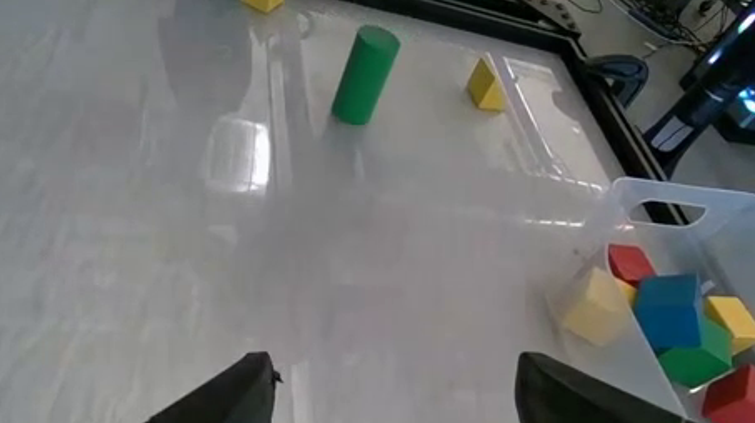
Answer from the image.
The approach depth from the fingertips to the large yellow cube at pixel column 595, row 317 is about 0.196 metres.
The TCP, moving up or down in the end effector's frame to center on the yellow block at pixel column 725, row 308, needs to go 0.074 metres down.
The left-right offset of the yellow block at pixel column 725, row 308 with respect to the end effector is 0.235 metres right.
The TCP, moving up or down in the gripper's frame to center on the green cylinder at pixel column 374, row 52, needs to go 0.078 metres up.
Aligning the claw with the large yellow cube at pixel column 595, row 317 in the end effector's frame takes 0.141 metres right and 0.070 metres down.
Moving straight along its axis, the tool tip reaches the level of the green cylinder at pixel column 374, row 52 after 0.301 metres.
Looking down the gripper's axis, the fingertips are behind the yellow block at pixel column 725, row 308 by 0.220 metres.
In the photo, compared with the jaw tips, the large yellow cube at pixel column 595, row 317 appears higher.
